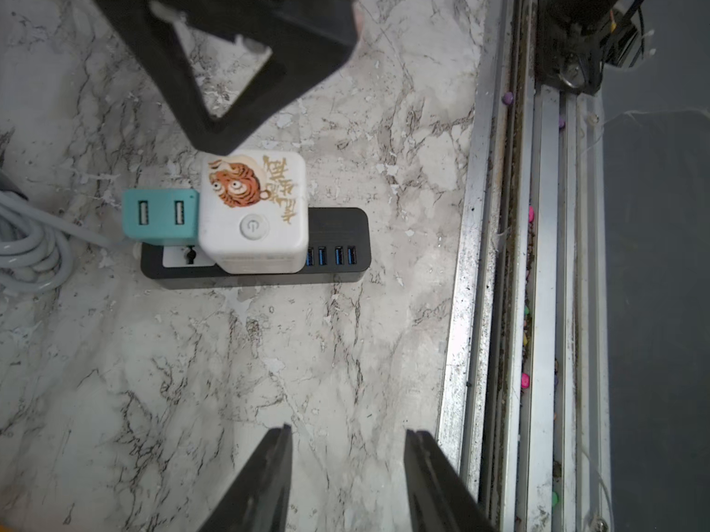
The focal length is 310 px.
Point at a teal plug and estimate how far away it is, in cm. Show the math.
Position in the image: (159, 212)
Opposite edges: (122, 217), (197, 217)
Apparent size = 197 - 122 = 75 px
True size ≈ 3.8 cm
Distance from the camera = focal length × true size / apparent size = 310 × 3.8 / 75 = 15.7 cm
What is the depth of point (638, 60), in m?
0.365
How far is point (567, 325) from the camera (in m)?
0.276
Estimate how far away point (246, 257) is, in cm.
17.1
